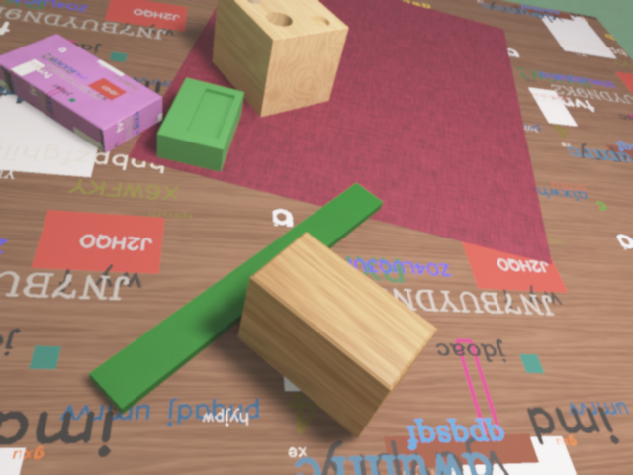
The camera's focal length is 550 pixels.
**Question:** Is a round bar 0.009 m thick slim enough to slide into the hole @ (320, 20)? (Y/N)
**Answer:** Y

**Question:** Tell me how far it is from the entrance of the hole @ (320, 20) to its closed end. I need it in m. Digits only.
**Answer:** 0.005

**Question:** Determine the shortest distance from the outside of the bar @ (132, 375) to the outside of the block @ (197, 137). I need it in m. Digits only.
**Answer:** 0.082

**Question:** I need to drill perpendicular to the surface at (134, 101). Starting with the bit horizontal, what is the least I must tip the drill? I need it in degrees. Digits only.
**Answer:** 90

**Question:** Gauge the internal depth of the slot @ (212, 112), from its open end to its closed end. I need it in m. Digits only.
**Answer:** 0.003

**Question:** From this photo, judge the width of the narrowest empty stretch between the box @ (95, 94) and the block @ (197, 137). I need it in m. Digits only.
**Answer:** 0.010

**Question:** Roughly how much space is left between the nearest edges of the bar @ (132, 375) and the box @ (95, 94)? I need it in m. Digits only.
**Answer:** 0.150

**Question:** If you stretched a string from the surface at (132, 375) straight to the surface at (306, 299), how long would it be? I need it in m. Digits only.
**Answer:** 0.109

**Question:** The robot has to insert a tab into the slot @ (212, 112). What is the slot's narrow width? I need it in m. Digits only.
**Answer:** 0.026

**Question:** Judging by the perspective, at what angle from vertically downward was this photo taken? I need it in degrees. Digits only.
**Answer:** 43

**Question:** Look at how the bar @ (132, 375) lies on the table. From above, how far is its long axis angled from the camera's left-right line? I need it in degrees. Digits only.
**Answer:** 50

